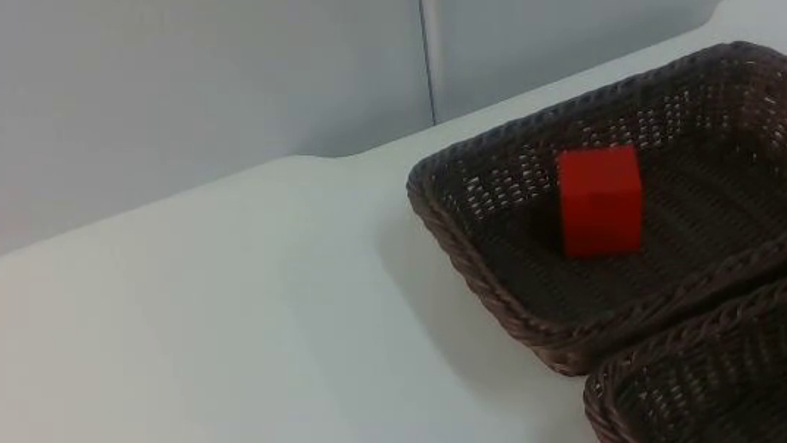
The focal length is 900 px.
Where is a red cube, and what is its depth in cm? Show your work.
Position in the image: (598, 179)
Opposite edges: (597, 150), (605, 254)
Apparent size = sqrt((605 - 597)^2 + (254 - 150)^2) = 104 px
Actual size ≈ 6.7 cm
Depth = focal length * actual size / apparent size = 900 * 6.7 / 104 = 58.0 cm
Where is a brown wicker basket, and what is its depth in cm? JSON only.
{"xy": [765, 166], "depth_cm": 63.6}
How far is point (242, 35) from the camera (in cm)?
64.3
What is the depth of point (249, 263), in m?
0.649
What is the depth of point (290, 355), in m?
0.585
